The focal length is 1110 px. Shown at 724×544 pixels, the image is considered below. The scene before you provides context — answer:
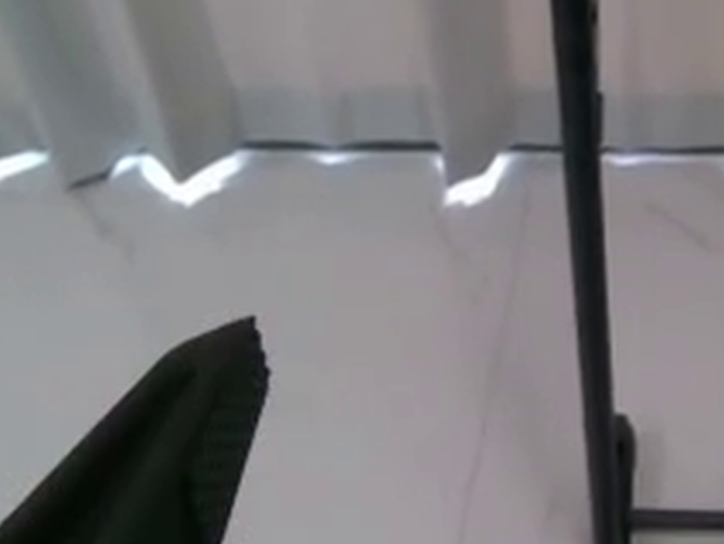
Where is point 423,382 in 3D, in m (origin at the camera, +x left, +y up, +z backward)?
(-0.078, -0.128, -1.283)

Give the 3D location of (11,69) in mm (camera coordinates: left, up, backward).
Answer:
(442, 261, -1615)

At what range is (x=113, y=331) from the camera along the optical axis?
57.04 inches

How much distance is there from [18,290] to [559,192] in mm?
721

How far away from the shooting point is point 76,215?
1672mm

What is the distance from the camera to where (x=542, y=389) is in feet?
4.063

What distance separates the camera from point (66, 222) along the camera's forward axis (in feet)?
5.446

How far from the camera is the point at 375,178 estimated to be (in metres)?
1.643

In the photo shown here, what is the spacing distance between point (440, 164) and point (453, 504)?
2.123 feet

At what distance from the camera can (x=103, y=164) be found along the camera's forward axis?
1.721 metres

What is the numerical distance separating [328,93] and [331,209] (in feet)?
0.572

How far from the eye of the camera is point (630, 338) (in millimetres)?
1280

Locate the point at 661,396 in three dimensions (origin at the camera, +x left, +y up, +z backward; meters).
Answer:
(-0.339, -0.138, -1.199)

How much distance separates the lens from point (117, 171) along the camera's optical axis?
5.715ft

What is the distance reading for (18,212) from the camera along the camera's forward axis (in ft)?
5.574

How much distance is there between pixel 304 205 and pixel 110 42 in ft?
1.072
